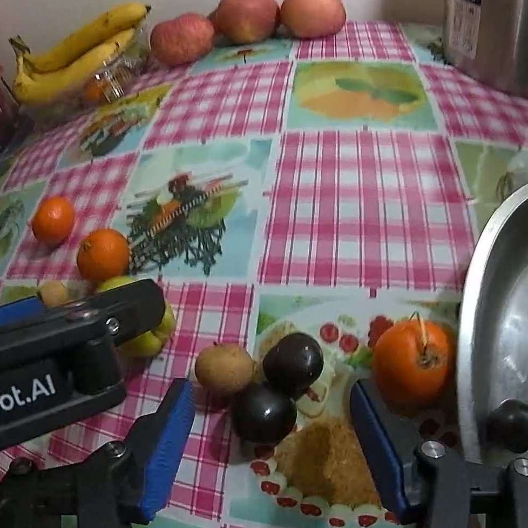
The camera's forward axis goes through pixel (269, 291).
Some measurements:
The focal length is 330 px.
What is the camera-relative position of the dark plum, in cm, with the axes x right, y down, z forward? Answer: 10.5, 5.3, 10.6
I need the 3D location of the orange persimmon in the camera's coordinate frame (x right, y down, z forward). What is it in cm? Answer: 5.6, 2.1, 11.7
Tell me the coordinates of the brown kiwi in the camera's frame of reference, where the axes are x right, y down, z forward, in cm. Answer: -2.0, 2.9, 14.1
